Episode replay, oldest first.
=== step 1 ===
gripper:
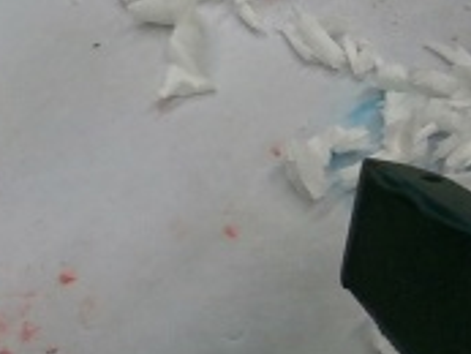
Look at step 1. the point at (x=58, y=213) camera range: 16.9 cm
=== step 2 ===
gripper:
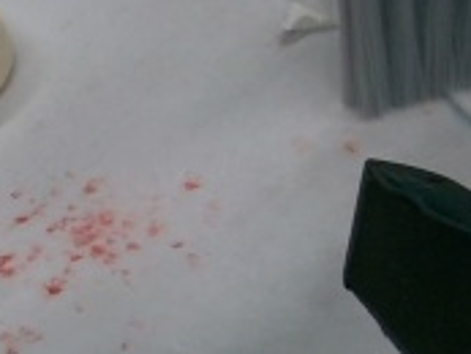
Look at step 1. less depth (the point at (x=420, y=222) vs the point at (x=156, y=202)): the point at (x=420, y=222)
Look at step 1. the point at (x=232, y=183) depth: 17.0 cm
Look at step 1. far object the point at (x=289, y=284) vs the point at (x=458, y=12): the point at (x=458, y=12)
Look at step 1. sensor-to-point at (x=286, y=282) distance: 15.0 cm
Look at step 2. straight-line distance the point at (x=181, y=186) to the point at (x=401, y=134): 6.3 cm
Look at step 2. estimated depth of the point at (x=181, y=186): 18.0 cm
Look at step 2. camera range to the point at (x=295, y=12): 22.0 cm
